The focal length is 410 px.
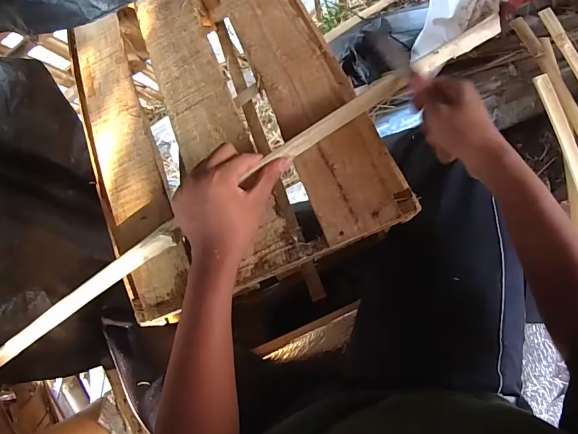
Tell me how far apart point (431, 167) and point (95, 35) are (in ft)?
1.73

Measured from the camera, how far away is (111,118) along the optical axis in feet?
1.64

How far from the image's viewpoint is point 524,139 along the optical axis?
1.05 m

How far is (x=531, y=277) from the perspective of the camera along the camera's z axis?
1.216ft

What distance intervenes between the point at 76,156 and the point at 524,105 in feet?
3.66

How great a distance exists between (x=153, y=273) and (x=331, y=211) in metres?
0.22

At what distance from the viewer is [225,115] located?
0.47 meters

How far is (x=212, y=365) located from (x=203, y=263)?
0.338 ft

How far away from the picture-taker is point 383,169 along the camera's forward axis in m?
0.46

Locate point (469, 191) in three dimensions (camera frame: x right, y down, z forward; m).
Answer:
(0.233, -0.030, 0.495)

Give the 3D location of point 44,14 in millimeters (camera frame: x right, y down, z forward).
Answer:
(-388, -305, 501)

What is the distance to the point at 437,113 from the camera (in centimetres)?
38.2

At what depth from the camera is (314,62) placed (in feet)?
1.52

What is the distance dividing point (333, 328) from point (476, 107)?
0.39 m

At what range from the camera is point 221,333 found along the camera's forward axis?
39.9 centimetres

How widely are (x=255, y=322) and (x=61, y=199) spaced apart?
486mm

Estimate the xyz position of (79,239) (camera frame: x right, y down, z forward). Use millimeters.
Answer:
(-432, 54, 769)

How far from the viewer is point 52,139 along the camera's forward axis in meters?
0.74
